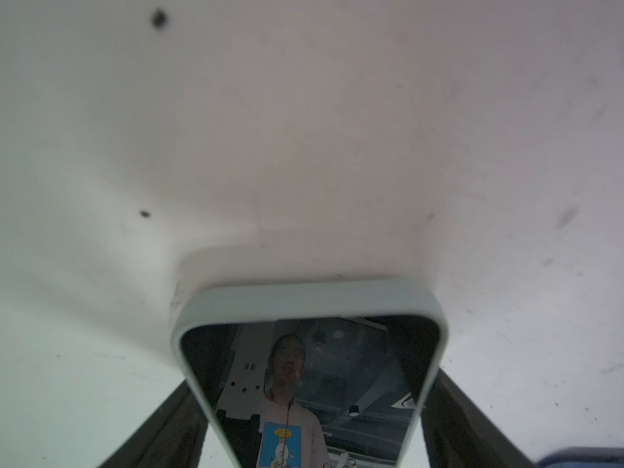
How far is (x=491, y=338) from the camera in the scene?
93mm

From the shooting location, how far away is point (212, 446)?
12.9 centimetres

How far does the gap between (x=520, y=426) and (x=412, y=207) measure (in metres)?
0.143

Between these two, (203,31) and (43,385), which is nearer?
(203,31)

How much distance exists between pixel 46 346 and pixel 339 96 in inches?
4.44

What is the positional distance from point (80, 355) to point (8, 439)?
0.247 feet

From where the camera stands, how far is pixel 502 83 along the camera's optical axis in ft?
0.161

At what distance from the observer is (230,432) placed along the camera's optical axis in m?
0.100

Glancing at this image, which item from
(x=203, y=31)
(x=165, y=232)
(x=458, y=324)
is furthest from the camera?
(x=458, y=324)

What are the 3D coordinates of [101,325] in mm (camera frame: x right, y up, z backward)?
(-64, -26, -82)

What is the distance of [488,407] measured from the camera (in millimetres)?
120

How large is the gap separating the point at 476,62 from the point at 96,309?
110 millimetres

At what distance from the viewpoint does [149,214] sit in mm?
62

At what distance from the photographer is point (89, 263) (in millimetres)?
69

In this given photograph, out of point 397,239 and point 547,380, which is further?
point 547,380

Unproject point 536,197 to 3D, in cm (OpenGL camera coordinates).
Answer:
(5.4, 0.8, -6.2)

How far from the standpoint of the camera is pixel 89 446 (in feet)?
0.404

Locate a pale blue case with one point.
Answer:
[309,389]
